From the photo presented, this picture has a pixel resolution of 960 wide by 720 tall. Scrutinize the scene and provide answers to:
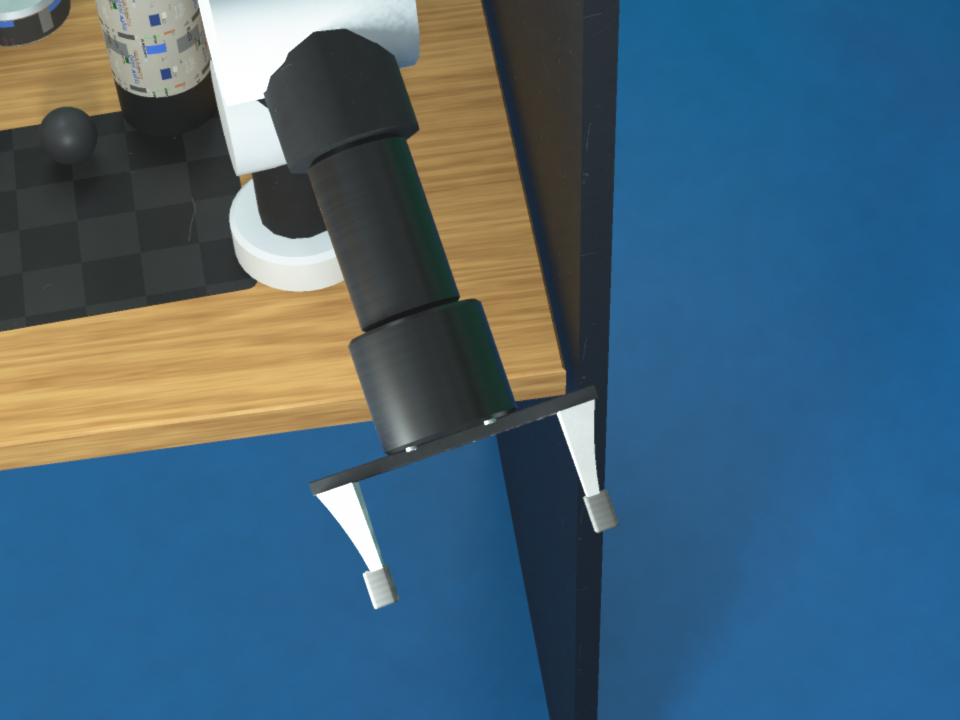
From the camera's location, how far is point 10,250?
1.391 m

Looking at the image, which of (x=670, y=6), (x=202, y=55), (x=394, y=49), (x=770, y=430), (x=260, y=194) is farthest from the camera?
(x=670, y=6)

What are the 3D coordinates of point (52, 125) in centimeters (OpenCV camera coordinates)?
(-31.2, -17.1, 141.4)

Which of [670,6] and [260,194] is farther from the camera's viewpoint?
[670,6]

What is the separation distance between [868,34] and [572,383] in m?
1.371

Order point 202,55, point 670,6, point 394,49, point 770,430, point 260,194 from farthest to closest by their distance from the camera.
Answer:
point 670,6 > point 770,430 > point 202,55 > point 260,194 > point 394,49

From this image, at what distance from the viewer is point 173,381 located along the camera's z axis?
131.1 cm

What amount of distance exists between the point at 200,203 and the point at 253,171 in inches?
5.63

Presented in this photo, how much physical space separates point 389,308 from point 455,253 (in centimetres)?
57.8

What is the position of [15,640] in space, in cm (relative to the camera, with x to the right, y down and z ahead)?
(-48.2, 29.1, 200.9)

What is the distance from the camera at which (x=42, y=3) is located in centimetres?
151.2

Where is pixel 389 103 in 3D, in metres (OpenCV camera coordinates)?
(-0.038, -0.107, 0.807)

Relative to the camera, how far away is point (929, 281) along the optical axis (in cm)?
228.0

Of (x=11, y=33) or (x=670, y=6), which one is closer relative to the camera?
(x=11, y=33)

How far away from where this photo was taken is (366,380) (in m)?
0.807

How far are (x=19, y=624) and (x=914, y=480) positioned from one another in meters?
0.966

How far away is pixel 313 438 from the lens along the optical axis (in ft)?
7.095

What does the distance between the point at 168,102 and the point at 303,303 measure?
203mm

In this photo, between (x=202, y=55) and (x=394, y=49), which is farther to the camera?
(x=202, y=55)

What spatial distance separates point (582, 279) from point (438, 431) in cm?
44.7

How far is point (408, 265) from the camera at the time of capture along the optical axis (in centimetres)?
80.3

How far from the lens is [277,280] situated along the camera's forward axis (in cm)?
134.7

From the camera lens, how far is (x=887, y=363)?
2204mm
